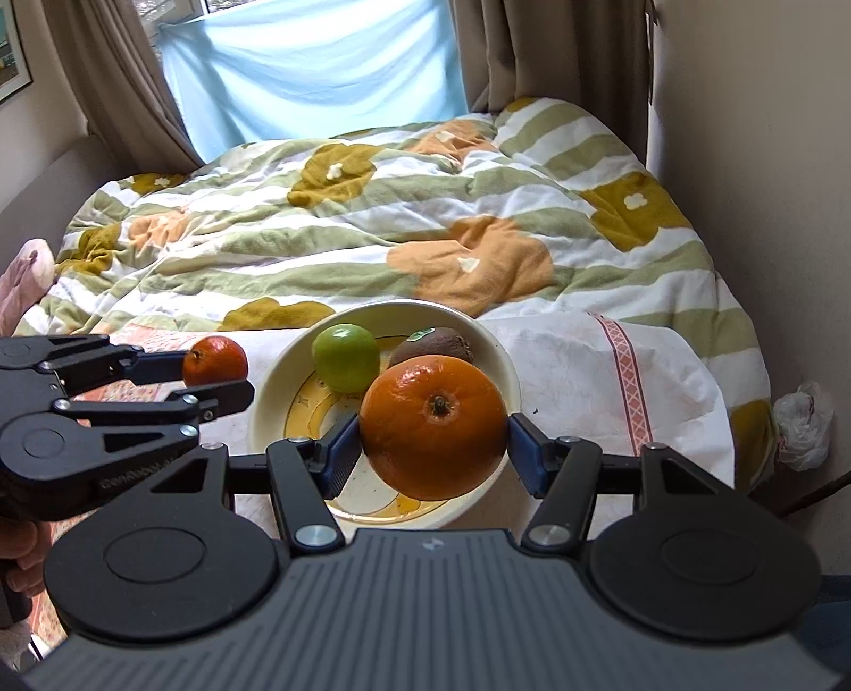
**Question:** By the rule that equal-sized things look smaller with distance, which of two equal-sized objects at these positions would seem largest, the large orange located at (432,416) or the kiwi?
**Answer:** the large orange

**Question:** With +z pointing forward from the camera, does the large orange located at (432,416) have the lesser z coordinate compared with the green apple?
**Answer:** yes

